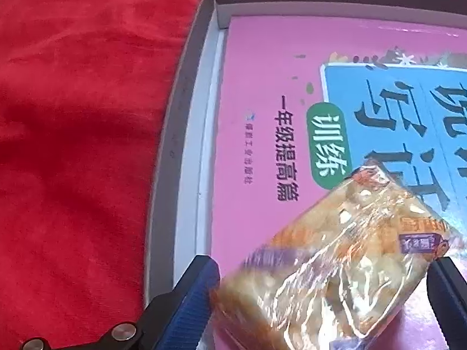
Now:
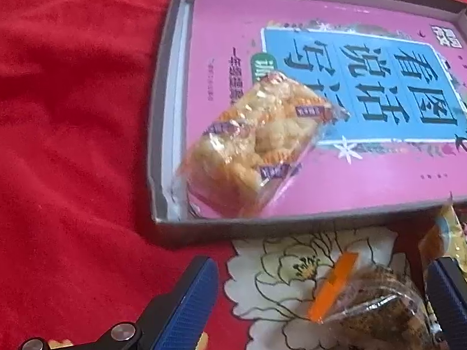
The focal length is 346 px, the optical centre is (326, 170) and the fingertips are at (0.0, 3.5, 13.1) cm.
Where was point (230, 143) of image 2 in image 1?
[285, 292]
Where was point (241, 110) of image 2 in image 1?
[310, 231]
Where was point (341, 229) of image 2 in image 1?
out of view
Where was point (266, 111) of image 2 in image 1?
[352, 238]
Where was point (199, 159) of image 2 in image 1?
[231, 304]
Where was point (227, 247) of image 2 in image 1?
out of view
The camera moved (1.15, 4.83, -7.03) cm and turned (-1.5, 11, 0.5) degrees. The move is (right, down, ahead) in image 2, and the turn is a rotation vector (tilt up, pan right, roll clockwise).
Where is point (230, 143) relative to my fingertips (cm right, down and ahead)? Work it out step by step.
In image 1: (285, 292)
Lens distortion: small
With the camera's turn undone = (285, 292) rotated by (1.5, -11, -0.5) degrees = (217, 287)
Disparity in y = 287 - 143 = 144 px
Pixels from centre = 287 - 170 = 117 px
Depth = (focal length × move down - pixels from centre × move ahead) / disparity = (346 × 4.83 - 117 × (-7.03)) / 144 = (1671.18 - (-822.51)) / 144 = 2493.69 / 144 = 17.3 cm
Right of the camera = (x - centre x) × depth / focal length = (230 - 326) × 17.3 / 346 = -4.8 cm
Down from the camera = (y - centre y) × depth / focal length = (143 - 170) × 17.3 / 346 = -1.4 cm
Offset = (right, down, depth) - fingertips = (-4.8, -1.4, 17.3) - (0.0, 3.5, 13.1) = (-4.8, -4.9, 4.2) cm
Between the fingers? no
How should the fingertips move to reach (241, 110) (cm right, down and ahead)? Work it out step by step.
In image 1: (310, 231)
Lens distortion: small
With the camera's turn undone = (310, 231) rotated by (1.5, -11, -0.5) degrees = (243, 224)
Disparity in y = 224 - 110 = 114 px
Pixels from centre = 224 - 170 = 54 px
Depth = (focal length × move down - pixels from centre × move ahead) / disparity = (346 × 4.83 - 54 × (-7.03)) / 114 = (1671.18 - (-379.62)) / 114 = 2050.8 / 114 = 18.0 cm
Right of the camera ≈ -4.6 cm
Down from the camera ≈ -3.2 cm
Offset = (right, down, depth) - fingertips = (-4.6, -3.2, 18.0) - (0.0, 3.5, 13.1) = (-4.6, -6.7, 4.9) cm
Between the fingers? no
